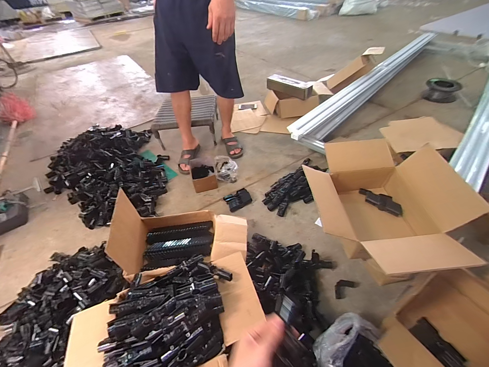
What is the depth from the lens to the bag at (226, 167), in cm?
138.9
